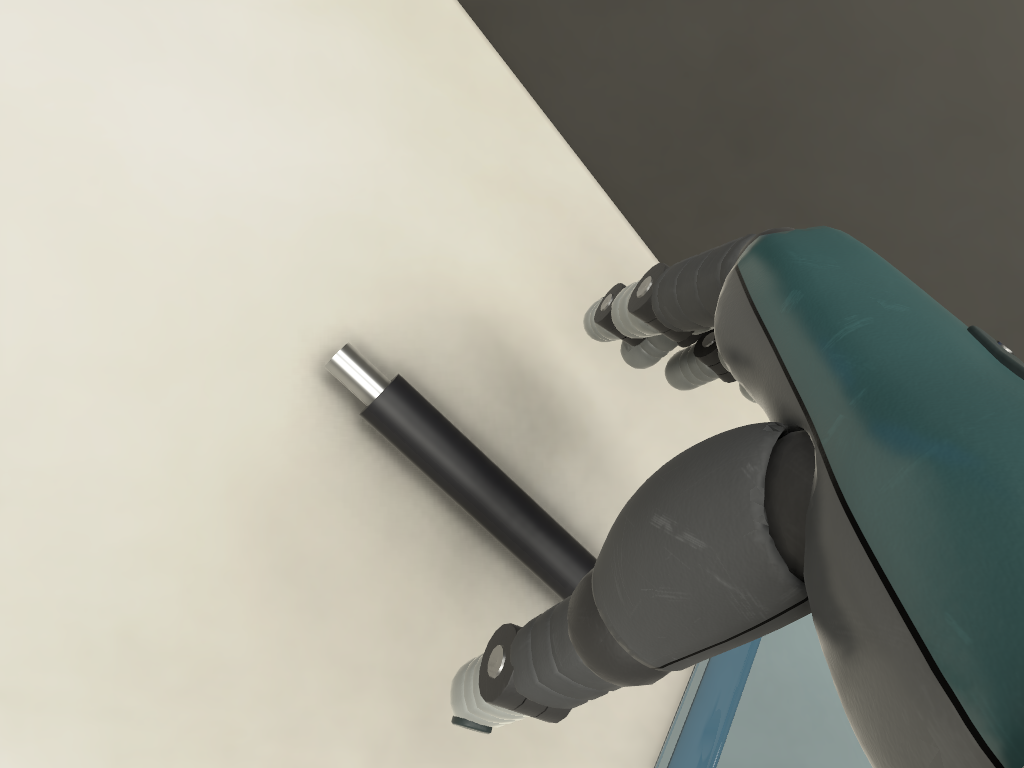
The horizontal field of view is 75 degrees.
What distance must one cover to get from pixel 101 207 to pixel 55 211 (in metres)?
0.013

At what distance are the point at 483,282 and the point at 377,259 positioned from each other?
0.047 m

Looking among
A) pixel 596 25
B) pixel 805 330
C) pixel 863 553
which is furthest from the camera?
pixel 596 25

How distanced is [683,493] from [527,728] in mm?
174

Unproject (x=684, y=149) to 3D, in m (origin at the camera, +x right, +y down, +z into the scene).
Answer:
(0.169, -0.230, 0.658)

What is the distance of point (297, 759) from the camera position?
0.656 feet

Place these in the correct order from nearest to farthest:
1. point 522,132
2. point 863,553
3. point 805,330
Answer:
point 863,553 < point 805,330 < point 522,132

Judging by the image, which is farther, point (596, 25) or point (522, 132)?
point (596, 25)

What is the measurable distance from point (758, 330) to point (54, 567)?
0.192m

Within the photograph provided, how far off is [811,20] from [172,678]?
60.1cm

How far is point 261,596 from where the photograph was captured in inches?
8.20

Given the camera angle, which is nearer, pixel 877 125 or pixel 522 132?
pixel 522 132

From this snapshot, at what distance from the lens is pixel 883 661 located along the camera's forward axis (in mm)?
70

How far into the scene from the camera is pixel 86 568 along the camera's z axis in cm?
18.9

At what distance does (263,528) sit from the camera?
0.704 ft

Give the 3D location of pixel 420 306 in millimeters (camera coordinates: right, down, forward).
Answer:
(-36, -31, 267)

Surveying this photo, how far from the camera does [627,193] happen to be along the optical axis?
729mm

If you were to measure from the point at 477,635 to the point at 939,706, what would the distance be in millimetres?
192

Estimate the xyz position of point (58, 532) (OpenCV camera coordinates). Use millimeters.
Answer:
(-127, 42, 188)

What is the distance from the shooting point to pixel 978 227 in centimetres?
54.0

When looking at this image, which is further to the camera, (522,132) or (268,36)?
(522,132)

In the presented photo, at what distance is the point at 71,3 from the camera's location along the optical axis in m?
0.234

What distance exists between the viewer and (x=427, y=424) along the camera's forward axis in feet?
0.759
